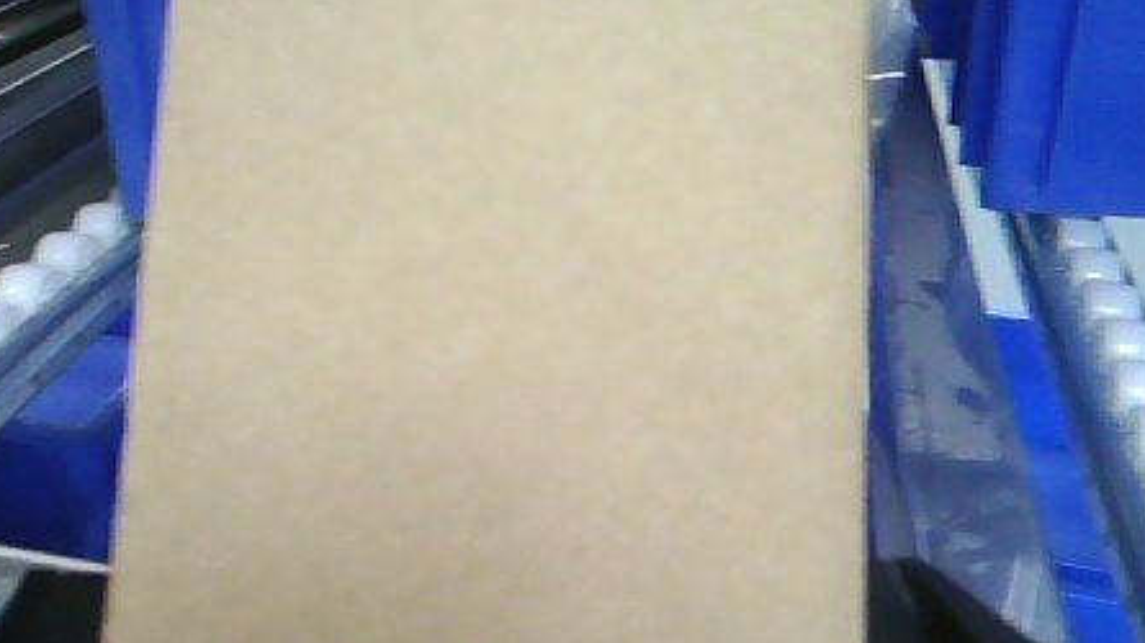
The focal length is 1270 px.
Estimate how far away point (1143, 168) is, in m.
0.607
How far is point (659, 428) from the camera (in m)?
0.088
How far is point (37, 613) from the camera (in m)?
0.110
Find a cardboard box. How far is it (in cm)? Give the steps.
Location: (482, 345)
Edge pixels: (137, 341), (865, 348)
Span in pixels = √((865 − 137)² + (348 − 341)²) = 728 px
Real span ≈ 5.0 cm
Distance from the camera = focal length × real span ÷ span in pixels = 1270 × 5.0 ÷ 728 = 8.7 cm
